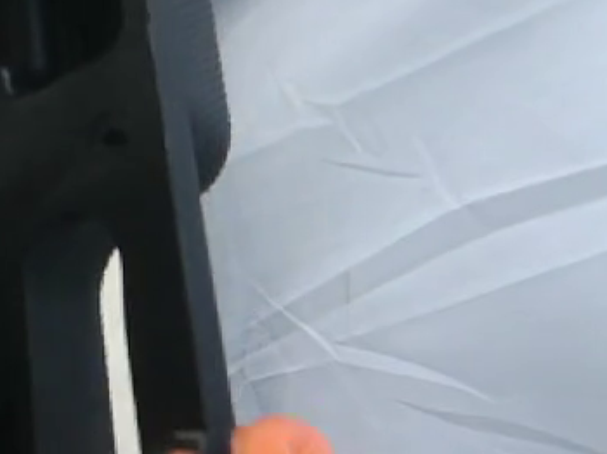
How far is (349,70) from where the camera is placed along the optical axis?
1.946ft

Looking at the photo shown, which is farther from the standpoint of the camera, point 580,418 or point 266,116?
point 266,116

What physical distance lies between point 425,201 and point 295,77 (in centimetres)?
13.9

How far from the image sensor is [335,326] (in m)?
0.57

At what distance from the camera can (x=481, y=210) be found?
530mm

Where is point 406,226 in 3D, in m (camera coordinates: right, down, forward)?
(0.066, 0.000, 0.556)

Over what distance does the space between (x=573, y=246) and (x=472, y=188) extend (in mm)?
70

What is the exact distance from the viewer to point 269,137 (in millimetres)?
623

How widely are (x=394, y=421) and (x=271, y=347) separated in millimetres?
105

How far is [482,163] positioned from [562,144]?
0.154 feet

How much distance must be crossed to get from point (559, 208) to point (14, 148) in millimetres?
419

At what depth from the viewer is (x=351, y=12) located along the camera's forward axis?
59.6 centimetres

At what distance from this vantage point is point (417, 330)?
544mm

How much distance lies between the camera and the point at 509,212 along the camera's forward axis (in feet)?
1.71

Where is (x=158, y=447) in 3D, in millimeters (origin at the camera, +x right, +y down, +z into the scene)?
(-19, 29, 110)

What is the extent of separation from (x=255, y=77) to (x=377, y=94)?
4.05 inches

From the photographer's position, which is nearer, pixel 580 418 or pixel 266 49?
pixel 580 418

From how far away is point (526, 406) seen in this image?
503 millimetres

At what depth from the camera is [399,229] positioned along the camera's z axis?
55.9 centimetres

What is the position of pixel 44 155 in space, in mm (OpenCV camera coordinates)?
(-40, -11, 128)

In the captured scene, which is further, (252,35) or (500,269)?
(252,35)
